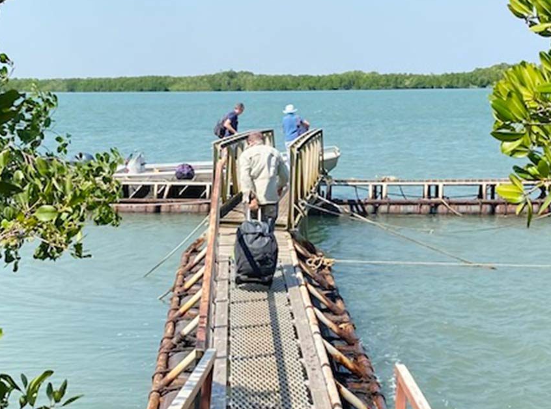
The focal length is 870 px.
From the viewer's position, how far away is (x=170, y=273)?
16.0 m

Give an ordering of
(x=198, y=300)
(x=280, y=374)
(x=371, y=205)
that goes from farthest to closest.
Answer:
(x=371, y=205), (x=198, y=300), (x=280, y=374)

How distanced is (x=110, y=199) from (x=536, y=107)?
7.76 ft

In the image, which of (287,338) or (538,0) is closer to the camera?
(538,0)

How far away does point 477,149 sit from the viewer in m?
44.9

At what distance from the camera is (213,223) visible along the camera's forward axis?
8.87 metres

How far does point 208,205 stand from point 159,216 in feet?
4.50

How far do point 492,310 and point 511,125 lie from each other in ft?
36.3

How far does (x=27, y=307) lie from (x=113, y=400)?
4.96 m

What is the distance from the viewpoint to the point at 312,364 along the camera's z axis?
688cm

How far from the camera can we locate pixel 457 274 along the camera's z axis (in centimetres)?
1545

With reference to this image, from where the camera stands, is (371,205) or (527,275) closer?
(527,275)

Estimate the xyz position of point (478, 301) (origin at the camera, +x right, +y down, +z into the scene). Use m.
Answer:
(3.17, 1.51, 13.69)

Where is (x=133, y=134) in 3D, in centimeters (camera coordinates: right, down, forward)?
(-1018, -505, 6225)

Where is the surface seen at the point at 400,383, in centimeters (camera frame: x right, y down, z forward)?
(51, 73, 358)

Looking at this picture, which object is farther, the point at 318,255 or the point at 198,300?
the point at 318,255

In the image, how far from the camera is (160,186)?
21.5 metres

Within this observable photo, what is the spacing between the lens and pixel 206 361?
3725 mm

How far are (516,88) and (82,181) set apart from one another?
7.27 ft

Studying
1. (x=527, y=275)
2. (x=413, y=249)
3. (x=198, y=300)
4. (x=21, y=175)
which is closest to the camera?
(x=21, y=175)

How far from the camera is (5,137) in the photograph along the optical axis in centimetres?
427

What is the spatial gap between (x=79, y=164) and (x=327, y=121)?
69696 mm

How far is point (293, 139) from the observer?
51.2 feet
